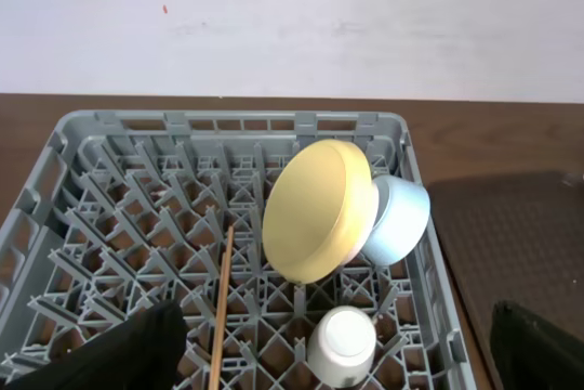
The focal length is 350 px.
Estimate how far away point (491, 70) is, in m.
0.673
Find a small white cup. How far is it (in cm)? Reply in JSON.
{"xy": [342, 346], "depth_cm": 33.1}
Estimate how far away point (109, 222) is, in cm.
48.6
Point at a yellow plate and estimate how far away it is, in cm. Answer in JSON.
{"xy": [320, 209], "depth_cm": 38.7}
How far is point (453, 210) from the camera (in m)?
0.558
